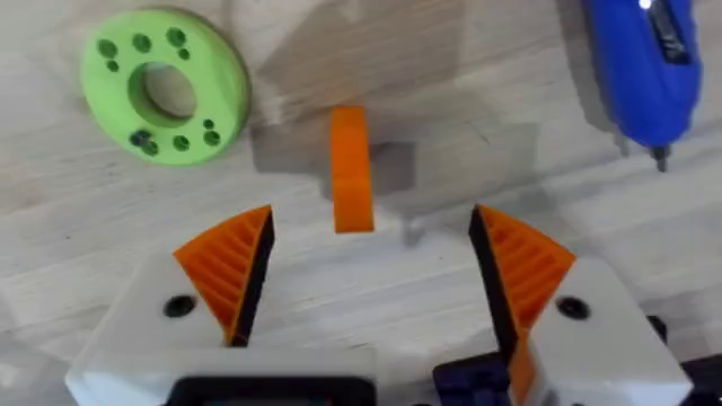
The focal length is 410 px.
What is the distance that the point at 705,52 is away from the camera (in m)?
0.253

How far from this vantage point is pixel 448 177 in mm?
286

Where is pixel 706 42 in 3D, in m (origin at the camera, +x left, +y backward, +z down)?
(-0.208, -0.251, -0.094)

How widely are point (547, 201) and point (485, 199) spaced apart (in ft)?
0.149

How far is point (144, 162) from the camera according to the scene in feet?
0.898

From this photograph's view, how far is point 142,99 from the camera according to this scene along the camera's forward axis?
0.806ft

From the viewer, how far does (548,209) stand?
0.982ft

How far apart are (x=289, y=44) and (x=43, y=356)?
0.341 meters

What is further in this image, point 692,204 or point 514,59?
point 692,204

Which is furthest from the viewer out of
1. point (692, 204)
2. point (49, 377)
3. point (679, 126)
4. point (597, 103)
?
point (49, 377)

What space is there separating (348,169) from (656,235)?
0.841ft

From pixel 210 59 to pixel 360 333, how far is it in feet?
0.791

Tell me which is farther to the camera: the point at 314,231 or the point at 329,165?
the point at 314,231

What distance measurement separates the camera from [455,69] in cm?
25.3

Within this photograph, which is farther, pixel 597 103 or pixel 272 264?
pixel 272 264

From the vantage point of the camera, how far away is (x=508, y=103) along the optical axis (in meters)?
0.264

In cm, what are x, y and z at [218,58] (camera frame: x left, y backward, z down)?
(8.1, -22.6, -7.6)

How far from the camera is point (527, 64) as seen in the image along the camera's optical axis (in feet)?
0.831

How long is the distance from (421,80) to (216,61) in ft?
0.394

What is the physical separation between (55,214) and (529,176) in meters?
0.333

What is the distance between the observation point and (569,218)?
303mm

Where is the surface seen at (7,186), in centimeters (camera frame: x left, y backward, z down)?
(24.2, -27.9, -0.7)

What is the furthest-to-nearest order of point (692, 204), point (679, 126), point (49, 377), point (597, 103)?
point (49, 377) → point (692, 204) → point (597, 103) → point (679, 126)
